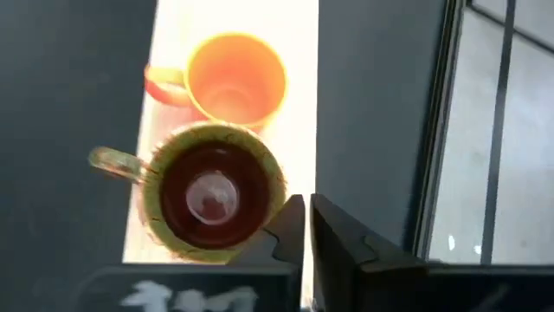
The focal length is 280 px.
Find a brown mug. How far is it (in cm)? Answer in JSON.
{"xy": [212, 195], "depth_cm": 27.2}
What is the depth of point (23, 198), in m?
0.29
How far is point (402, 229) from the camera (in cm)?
40.2
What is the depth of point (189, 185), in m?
0.26
